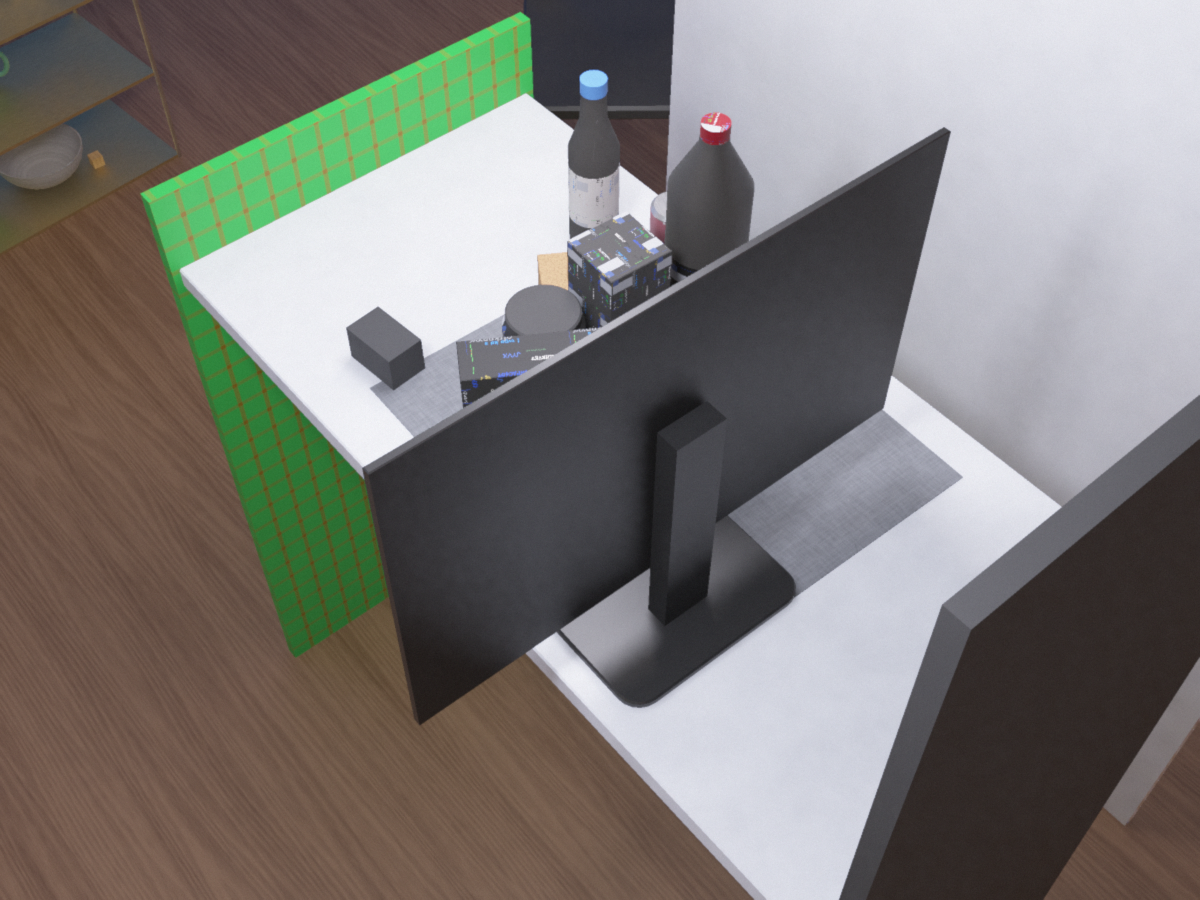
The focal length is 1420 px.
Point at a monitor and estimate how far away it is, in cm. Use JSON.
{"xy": [648, 457], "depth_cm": 119.3}
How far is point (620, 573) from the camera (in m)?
1.297
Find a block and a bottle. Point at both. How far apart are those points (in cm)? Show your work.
Block: at (385, 347), depth ~ 154.9 cm
Bottle: at (593, 159), depth ~ 160.2 cm
Difference across the image ~ 31.3 cm
Depth difference = 160.2 - 154.9 = 5.3 cm
Straight-line distance = sqrt(difference across the image**2 + depth difference**2) = sqrt(31.3**2 + 5.3**2) = 31.7 cm
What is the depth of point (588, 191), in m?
1.638
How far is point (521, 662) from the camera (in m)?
2.380
